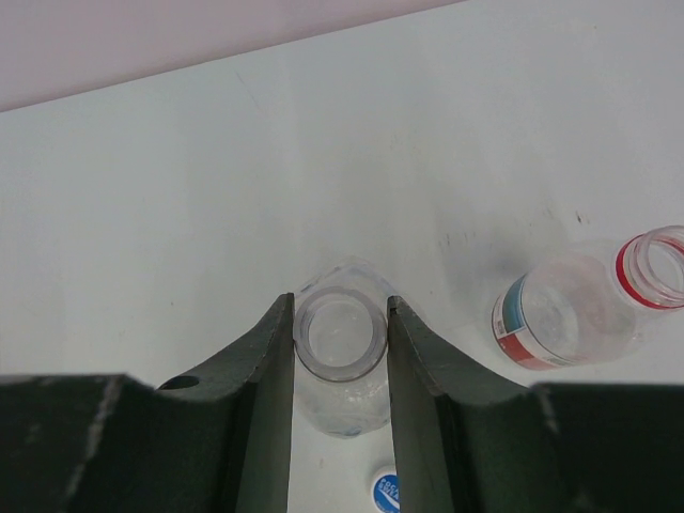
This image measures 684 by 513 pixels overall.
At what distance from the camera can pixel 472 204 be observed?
345mm

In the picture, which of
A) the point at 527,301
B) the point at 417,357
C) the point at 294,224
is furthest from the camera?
the point at 294,224

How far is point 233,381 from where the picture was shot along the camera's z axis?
78mm

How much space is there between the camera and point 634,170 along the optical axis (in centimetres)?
34.1

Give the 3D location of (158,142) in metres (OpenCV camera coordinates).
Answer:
(-0.177, -0.110, 0.390)

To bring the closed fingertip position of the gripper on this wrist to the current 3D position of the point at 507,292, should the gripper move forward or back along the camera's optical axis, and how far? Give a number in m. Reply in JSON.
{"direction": "forward", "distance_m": 0.125}

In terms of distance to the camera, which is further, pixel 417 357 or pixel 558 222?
pixel 558 222

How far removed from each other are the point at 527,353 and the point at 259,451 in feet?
0.714

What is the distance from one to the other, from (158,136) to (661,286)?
1.309 feet

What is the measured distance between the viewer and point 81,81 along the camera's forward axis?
1.323 feet

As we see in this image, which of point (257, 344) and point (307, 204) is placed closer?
point (257, 344)

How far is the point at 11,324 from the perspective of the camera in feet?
1.163

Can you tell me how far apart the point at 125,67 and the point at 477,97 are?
333 mm

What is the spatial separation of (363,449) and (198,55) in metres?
0.383

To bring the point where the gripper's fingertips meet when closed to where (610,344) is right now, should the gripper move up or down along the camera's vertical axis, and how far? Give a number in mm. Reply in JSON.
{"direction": "down", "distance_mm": 25}

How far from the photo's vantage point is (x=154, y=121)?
397 millimetres

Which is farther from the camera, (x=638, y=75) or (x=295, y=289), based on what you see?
(x=638, y=75)

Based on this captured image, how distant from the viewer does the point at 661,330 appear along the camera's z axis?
30.7cm

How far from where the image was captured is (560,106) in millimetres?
362

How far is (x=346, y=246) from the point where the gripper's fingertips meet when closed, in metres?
0.198

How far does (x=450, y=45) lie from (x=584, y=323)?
11.81 inches

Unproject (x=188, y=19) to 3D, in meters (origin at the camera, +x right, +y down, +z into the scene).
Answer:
(-0.139, -0.210, 0.363)

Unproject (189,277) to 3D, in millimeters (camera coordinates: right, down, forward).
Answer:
(-132, 15, 351)

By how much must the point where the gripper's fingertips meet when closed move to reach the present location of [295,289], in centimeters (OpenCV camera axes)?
(-4.0, 0.7, 19.0)

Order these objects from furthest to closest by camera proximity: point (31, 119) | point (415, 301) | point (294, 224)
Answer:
point (31, 119) → point (294, 224) → point (415, 301)

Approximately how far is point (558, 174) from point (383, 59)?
7.49 inches

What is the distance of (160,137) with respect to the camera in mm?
391
